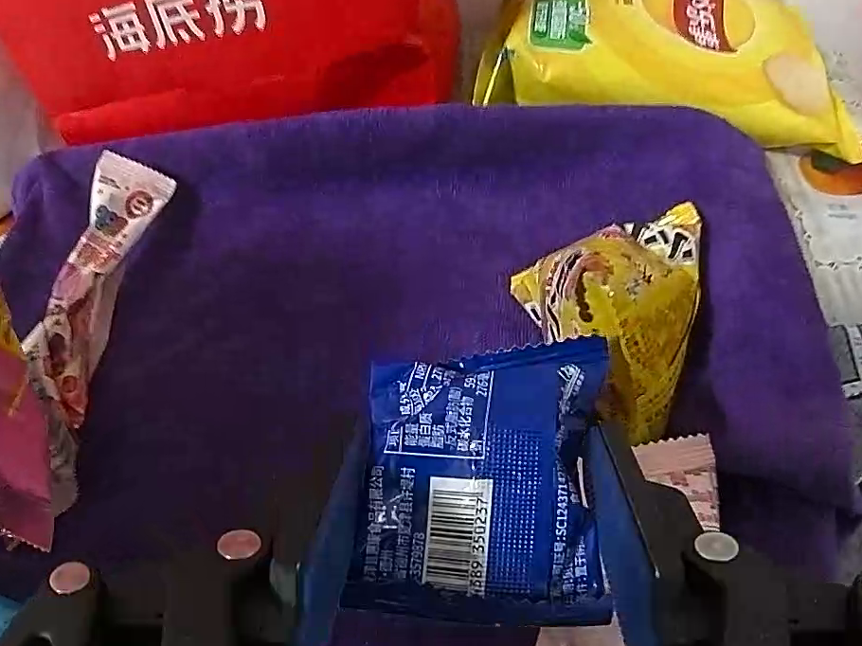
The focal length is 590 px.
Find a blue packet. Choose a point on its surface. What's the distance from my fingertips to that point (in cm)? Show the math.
Where the fingertips would meet: pixel (484, 447), depth ≈ 12.9 cm
Blue packet: pixel (478, 525), depth ≈ 10.1 cm
Forward = object depth - fingertip depth = 10.1 - 12.9 = -2.8 cm
Right of the fingertips ≈ -0.1 cm
Down from the fingertips ≈ 0.7 cm
Straight-line distance = √(forward² + right² + down²) = √((-2.8)² + (-0.1)² + 0.7²) = 2.9 cm
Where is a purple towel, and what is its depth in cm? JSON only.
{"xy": [311, 251], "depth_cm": 23.4}
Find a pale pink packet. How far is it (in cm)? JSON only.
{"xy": [63, 349], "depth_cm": 19.0}
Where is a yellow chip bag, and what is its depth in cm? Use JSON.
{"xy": [605, 37], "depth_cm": 24.3}
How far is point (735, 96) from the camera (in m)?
0.235
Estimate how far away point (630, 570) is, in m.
0.079
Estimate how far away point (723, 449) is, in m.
0.146
